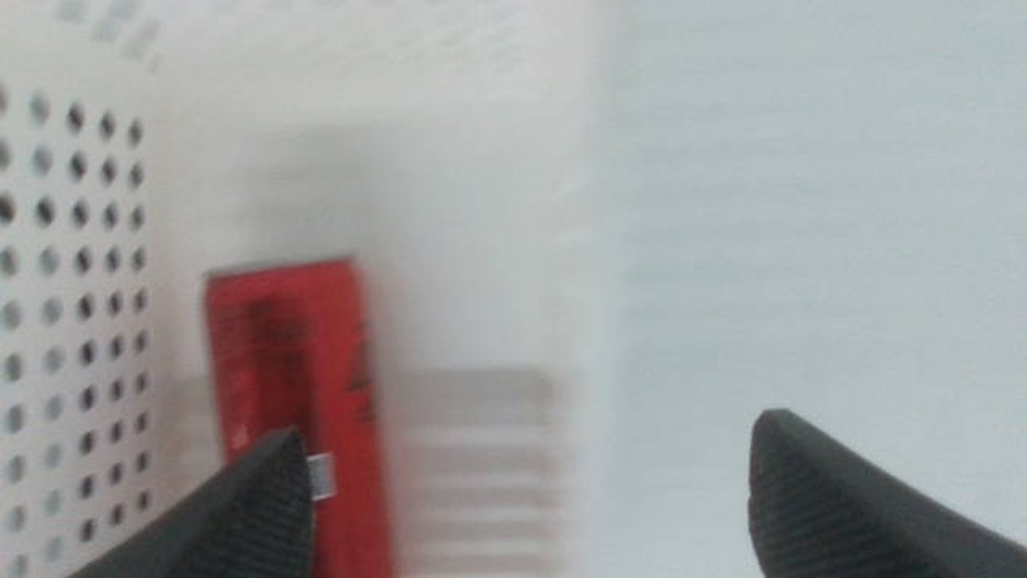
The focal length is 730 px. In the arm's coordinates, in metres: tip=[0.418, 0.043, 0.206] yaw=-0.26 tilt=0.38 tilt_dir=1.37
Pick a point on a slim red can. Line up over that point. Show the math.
Slim red can: at (305, 402)
Spot straight below the gripper: (538, 369)
Error right in the image ≈ -0.073 m
Error up in the image ≈ -0.002 m
Image right, in the arm's axes = (cos(yaw), sin(yaw)) = (cos(-0.26), sin(-0.26)) = (0.966, -0.257)
Image up, in the arm's axes = (-sin(yaw), cos(yaw)) = (0.257, 0.966)
Move = error right · image right + error up · image up = -0.073 · (0.966, -0.257) + (-0.002) · (0.257, 0.966) = (-0.071, 0.017) m
Target = tip + move = (0.418, 0.043) + (-0.071, 0.017) = (0.347, 0.060) m
Length of the move = √((-0.071)² + 0.017²) = 0.073 m
Lined up already (within 0.02 m)? 0.073 ≥ 0.02, so no
